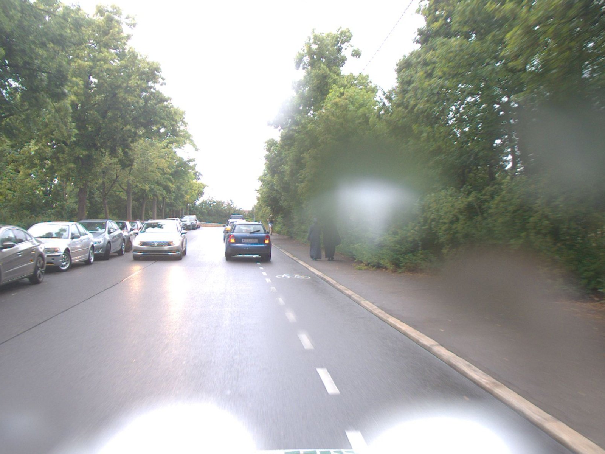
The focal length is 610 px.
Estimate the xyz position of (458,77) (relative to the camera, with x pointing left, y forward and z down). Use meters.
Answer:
(-3.42, 13.42, -3.14)

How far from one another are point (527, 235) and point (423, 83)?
441cm

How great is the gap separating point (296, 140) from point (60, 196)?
19437 mm

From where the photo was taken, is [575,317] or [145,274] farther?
[145,274]

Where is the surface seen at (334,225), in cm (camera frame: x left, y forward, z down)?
(-122, 2317, -6)

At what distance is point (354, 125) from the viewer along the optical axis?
24150 millimetres

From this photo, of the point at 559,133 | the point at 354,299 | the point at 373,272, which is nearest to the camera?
the point at 354,299

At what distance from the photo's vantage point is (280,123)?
104 ft

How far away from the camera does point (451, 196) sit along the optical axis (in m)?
15.1

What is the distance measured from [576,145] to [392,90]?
946cm

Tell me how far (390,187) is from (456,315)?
13.8 meters

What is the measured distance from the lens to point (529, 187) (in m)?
13.0

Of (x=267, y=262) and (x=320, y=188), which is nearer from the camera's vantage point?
(x=267, y=262)

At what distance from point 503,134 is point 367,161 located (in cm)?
638

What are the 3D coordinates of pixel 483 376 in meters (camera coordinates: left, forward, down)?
(-1.82, 6.13, 1.43)

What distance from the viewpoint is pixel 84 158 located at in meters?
29.5

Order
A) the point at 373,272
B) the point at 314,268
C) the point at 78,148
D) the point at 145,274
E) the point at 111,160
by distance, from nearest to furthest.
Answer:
the point at 145,274
the point at 373,272
the point at 314,268
the point at 78,148
the point at 111,160

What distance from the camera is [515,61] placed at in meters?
8.99

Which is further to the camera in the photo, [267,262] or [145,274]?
[267,262]

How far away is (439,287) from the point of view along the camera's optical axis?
13.9 metres

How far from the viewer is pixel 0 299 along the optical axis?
11.9 metres

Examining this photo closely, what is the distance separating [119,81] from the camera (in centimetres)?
2828

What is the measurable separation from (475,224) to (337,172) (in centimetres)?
972
